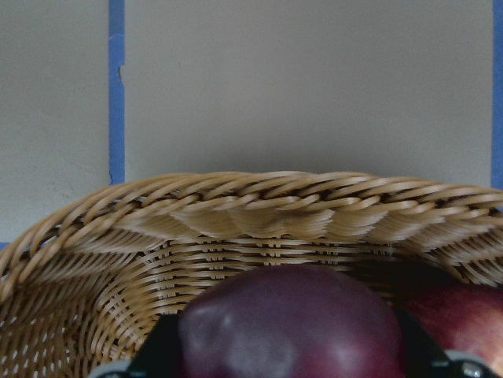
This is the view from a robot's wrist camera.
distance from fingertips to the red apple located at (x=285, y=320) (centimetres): 3
